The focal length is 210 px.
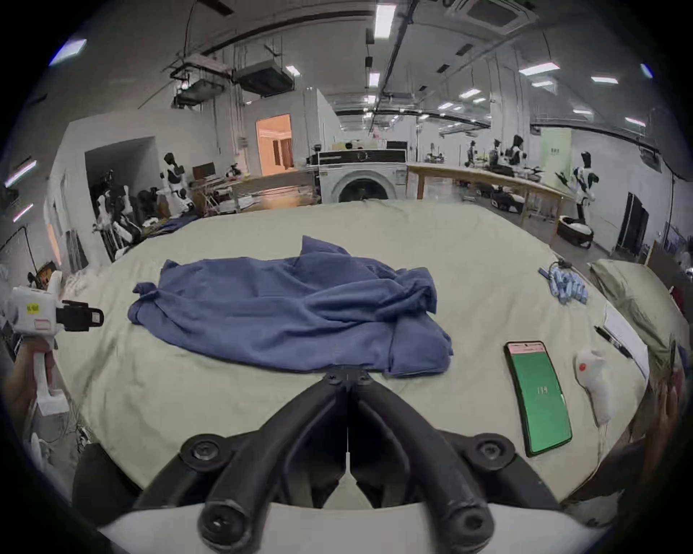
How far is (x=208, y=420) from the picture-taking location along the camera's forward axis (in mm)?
161

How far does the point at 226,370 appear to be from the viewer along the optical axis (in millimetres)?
222

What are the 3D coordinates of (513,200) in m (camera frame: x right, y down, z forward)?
(3.136, -1.446, 2.851)

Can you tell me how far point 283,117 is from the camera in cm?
494.7

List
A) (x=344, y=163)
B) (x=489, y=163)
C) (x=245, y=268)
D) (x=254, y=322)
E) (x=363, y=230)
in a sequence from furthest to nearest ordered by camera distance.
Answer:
(x=489, y=163) > (x=344, y=163) > (x=363, y=230) > (x=245, y=268) > (x=254, y=322)

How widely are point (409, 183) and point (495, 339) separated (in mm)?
1316

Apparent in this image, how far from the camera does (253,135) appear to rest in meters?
4.974

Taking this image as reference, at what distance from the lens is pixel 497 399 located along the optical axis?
165 millimetres

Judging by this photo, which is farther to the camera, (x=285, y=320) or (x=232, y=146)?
(x=232, y=146)

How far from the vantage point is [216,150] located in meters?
4.535

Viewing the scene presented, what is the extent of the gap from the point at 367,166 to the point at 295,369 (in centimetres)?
131.4

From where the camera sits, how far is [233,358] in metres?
0.233

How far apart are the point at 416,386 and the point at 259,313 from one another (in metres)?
0.235

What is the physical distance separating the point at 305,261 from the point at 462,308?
27.7 cm

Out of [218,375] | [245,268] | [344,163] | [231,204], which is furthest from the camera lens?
[231,204]

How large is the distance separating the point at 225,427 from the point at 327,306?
203mm

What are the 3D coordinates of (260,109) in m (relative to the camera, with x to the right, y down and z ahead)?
(-2.633, -5.121, 4.537)

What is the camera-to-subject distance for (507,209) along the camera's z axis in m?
3.020

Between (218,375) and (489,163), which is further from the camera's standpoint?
(489,163)

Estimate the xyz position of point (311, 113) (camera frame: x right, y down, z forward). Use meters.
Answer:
(-1.019, -4.806, 4.708)

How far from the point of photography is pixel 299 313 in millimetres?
274

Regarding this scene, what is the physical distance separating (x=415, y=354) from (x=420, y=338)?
2.1 cm
